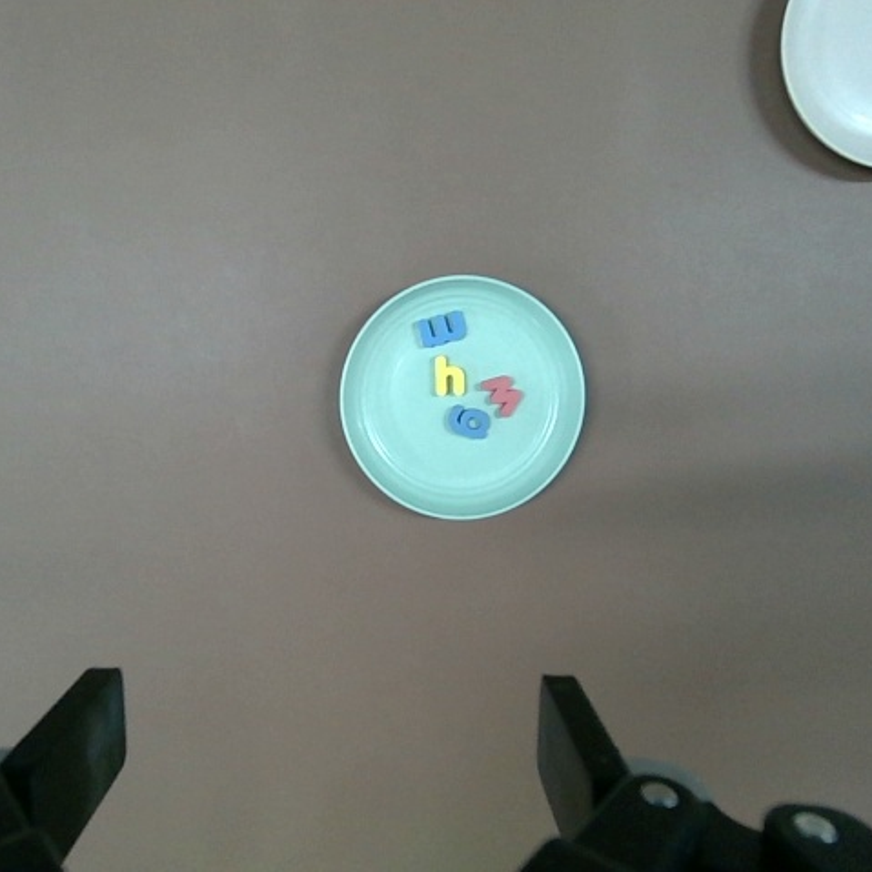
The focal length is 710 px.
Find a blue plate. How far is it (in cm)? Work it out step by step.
Location: (463, 388)
Edge pixels: (462, 275), (462, 519)
Apparent size = 519 - 275 = 244 px
Real size ≈ 20.0 cm
Distance = focal length * real size / apparent size = 710 * 20.0 / 244 = 58.2 cm
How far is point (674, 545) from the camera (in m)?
0.611
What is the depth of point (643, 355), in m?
0.590
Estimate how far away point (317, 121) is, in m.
0.576
